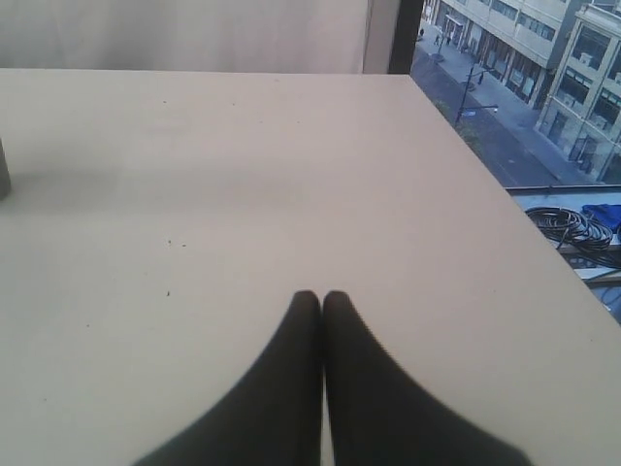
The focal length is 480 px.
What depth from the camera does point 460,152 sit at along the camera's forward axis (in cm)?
56.6

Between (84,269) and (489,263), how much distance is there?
0.32 metres

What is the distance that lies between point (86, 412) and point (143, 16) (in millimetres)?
605

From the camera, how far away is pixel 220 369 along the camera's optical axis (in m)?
0.29

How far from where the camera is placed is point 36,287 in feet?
1.10

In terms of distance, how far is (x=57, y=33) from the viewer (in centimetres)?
70.3

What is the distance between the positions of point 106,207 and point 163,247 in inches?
3.07

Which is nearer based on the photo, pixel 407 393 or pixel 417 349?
pixel 407 393

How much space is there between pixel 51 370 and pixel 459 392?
0.24 metres

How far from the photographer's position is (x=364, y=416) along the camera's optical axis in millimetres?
68

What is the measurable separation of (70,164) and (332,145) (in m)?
0.28

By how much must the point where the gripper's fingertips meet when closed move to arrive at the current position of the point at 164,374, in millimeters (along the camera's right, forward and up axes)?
(-88, 168, -64)

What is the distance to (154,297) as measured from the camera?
13.30 inches

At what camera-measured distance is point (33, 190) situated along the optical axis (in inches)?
16.93

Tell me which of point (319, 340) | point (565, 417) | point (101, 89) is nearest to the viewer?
point (319, 340)

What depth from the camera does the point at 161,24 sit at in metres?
0.72

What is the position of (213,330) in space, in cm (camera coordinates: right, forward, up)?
(-6.3, 31.8, -8.0)

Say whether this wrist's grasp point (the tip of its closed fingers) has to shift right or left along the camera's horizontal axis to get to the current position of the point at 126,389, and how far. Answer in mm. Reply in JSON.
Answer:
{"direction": "left", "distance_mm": 107}

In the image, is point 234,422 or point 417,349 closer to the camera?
point 234,422

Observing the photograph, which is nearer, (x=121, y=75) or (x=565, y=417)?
(x=565, y=417)

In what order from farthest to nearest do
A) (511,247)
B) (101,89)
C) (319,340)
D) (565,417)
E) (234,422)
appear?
(101,89), (511,247), (565,417), (319,340), (234,422)

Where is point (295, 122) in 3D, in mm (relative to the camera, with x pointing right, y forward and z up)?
(-17, 598, 110)

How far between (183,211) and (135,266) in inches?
3.07

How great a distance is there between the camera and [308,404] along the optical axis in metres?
0.07

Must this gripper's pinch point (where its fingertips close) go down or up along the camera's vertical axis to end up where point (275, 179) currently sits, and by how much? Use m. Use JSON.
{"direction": "up", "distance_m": 0.065}

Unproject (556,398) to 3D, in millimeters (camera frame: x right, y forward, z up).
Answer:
(151, 295, -115)

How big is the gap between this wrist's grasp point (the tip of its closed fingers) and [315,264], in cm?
25.9
